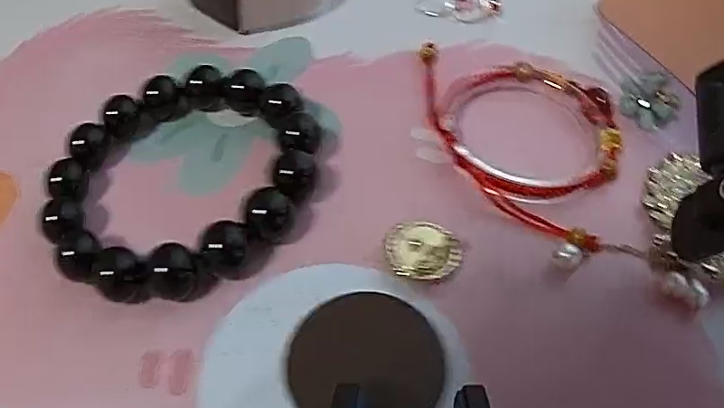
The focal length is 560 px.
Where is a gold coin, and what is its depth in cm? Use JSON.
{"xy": [415, 249], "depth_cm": 15.7}
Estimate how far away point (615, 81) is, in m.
0.209
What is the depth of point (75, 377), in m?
0.129
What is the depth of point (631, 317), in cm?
15.1
